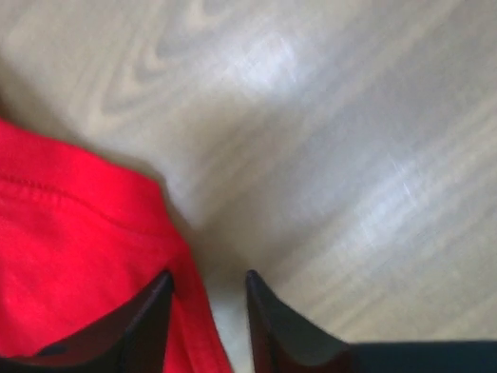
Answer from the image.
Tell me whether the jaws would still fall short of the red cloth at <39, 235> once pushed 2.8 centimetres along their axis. No
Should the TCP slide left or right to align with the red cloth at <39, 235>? Left
